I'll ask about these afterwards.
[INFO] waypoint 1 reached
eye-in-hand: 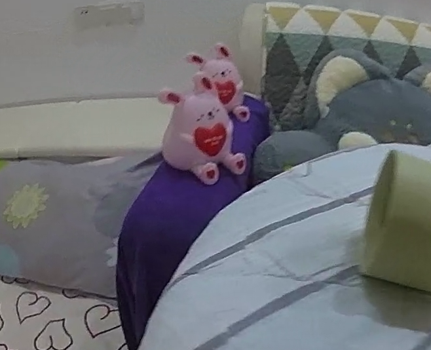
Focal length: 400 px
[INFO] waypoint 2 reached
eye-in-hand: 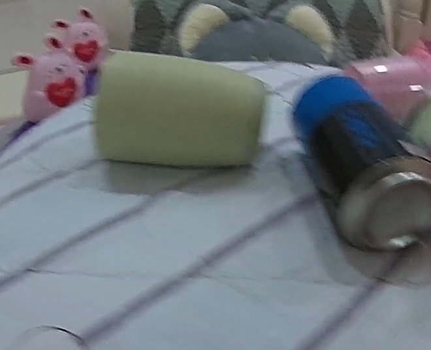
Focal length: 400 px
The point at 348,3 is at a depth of 97.1 centimetres.
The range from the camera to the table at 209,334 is 16.3 centimetres.
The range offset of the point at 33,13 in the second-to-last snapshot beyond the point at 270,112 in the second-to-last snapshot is 24.9 centimetres.
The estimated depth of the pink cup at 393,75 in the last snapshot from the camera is 31.7 centimetres.
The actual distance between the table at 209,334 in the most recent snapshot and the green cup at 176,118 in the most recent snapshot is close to 13.2 centimetres.
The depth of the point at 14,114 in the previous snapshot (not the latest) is 135.7 centimetres.
